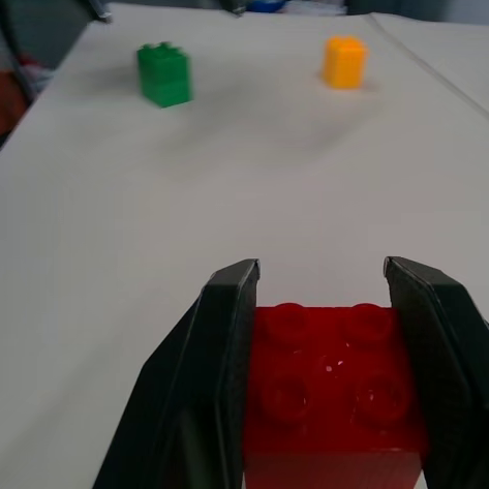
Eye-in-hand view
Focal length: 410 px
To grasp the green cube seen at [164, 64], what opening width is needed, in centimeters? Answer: 4.1
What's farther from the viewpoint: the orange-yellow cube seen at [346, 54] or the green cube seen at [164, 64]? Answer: orange-yellow cube
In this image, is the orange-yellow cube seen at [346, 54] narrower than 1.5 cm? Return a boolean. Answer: false
